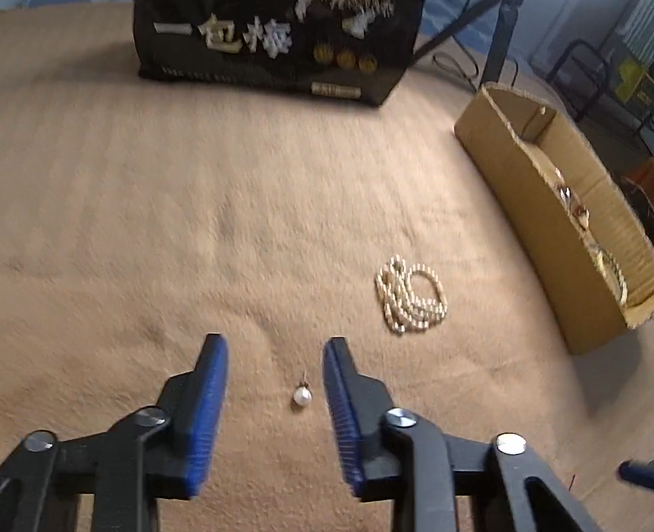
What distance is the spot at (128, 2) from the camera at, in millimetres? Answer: Approx. 317 millimetres.
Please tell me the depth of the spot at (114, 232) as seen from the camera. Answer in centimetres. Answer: Approx. 19.0 centimetres.
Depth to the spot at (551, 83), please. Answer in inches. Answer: Approx. 66.3 inches.
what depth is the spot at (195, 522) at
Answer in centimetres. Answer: Approx. 13.7 centimetres.
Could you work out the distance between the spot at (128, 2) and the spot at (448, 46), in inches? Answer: Approx. 18.5 inches.
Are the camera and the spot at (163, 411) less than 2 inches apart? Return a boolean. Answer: False
